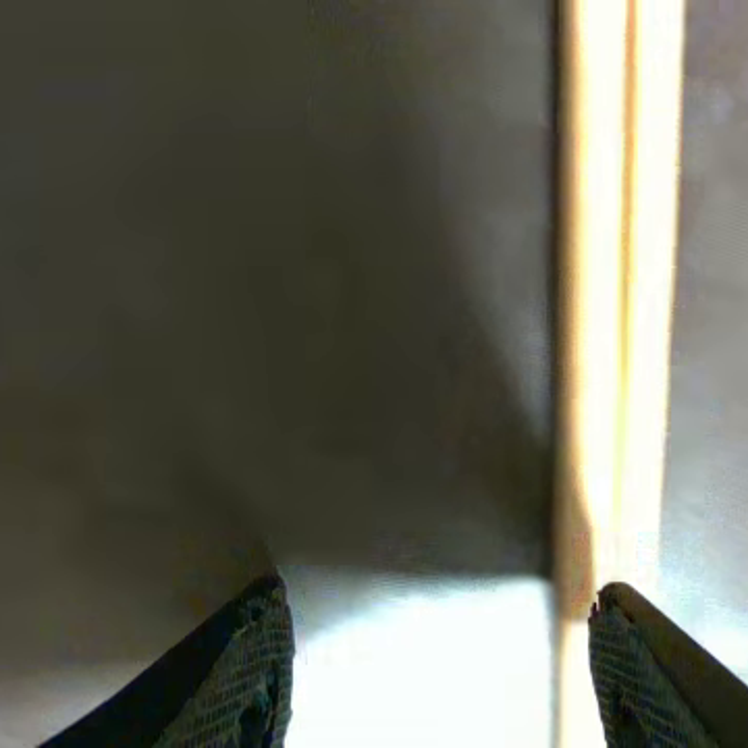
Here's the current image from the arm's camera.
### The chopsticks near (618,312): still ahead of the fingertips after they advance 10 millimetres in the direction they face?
Yes.

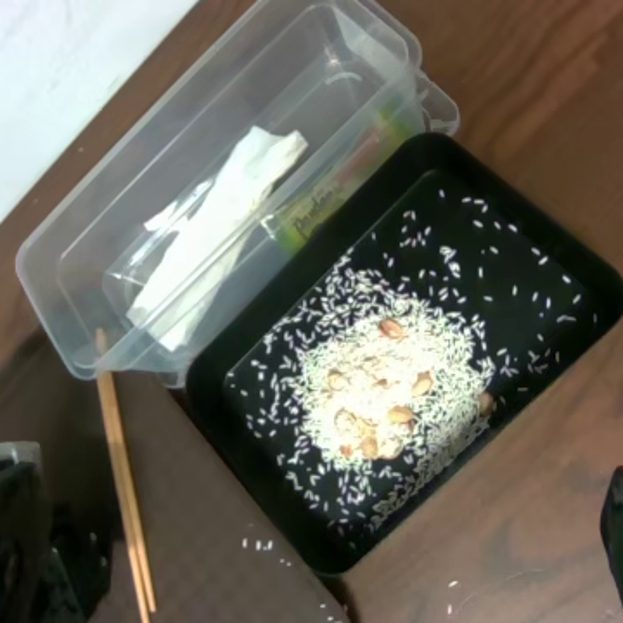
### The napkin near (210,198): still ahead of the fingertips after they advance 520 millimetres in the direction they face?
No.

